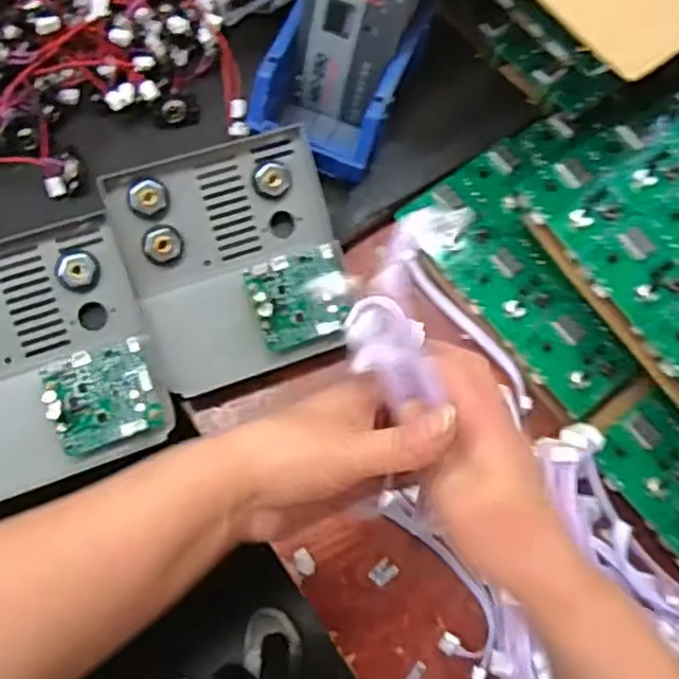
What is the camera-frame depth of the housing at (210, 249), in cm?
52.1
